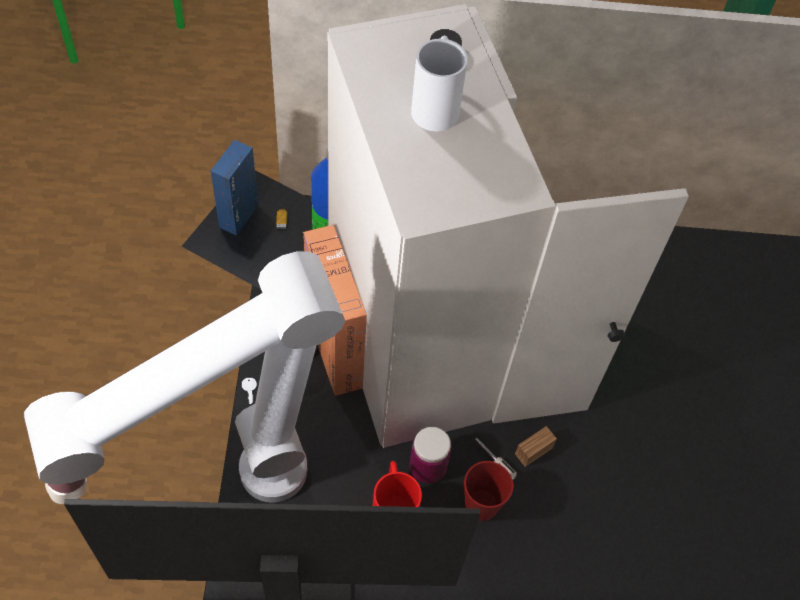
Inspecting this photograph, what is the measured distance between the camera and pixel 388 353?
1724 millimetres

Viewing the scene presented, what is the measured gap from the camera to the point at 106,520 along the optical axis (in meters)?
1.51

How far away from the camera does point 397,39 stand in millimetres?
1610

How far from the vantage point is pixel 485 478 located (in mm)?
1958

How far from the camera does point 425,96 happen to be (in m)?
1.47

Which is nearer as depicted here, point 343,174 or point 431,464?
point 343,174

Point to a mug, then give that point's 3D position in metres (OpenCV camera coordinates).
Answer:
(438, 91), at (0.051, -0.276, 1.456)

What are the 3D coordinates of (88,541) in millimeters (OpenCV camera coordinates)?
(-449, 348, 1586)

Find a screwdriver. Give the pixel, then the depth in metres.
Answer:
[498, 459], 2.007 metres

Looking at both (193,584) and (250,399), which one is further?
(193,584)

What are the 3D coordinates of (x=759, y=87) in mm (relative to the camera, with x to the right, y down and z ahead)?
(744, -440, 2275)

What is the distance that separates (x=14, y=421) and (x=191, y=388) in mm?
1681

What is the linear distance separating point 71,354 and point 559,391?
1.67m

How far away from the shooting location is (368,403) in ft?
6.75

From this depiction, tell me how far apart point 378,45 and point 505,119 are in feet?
0.73

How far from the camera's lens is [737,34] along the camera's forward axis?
7.058ft

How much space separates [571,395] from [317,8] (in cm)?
90.0

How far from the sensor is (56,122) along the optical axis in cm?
354.4

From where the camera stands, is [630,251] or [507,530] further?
[507,530]
